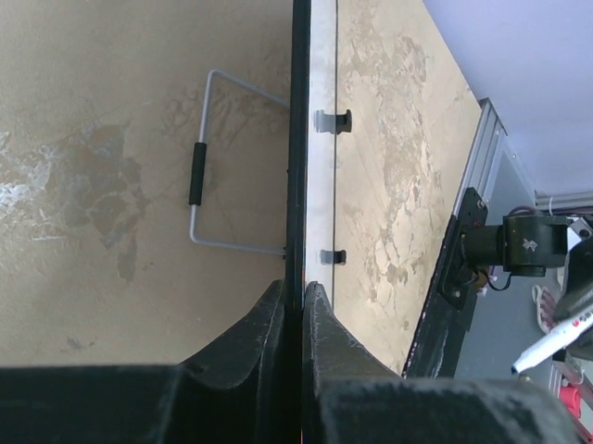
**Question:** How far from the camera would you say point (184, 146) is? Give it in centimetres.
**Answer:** ~34 centimetres

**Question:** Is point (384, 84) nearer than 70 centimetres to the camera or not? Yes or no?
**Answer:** yes

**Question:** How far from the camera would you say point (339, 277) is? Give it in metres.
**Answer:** ~0.45 metres

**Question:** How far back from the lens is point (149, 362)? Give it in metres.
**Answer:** ~0.31 metres

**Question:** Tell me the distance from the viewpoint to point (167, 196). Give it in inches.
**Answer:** ~13 inches

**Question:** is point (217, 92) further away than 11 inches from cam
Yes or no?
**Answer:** yes

